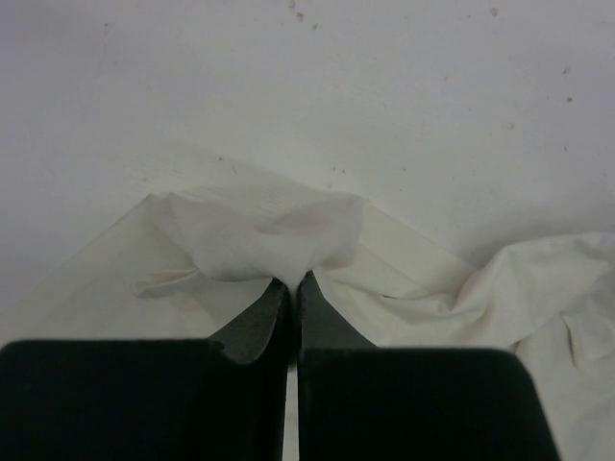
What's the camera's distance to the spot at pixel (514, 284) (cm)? 29.3
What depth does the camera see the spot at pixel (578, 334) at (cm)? 32.1
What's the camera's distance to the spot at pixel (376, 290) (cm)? 29.0
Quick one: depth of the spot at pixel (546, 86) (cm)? 34.3
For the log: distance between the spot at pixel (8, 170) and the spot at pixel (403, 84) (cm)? 29.9
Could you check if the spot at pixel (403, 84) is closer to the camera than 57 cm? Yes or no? yes
